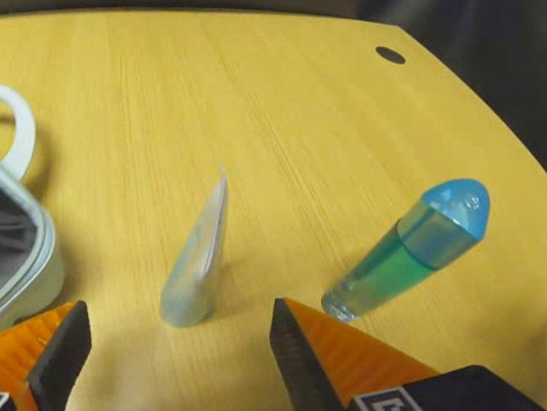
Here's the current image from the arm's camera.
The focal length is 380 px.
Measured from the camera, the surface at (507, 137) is 49.2 cm away.
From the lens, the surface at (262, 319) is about 23.7 cm away.
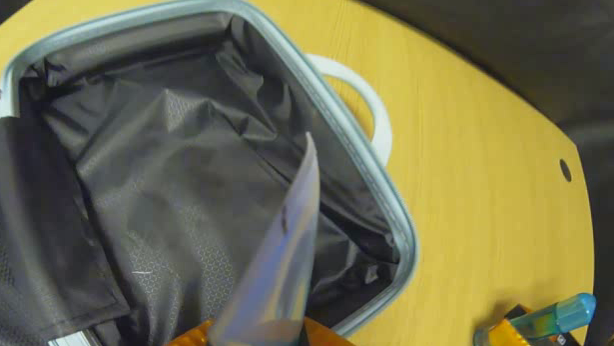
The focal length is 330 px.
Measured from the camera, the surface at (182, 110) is 24.5 cm away.
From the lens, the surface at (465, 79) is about 48.1 cm away.
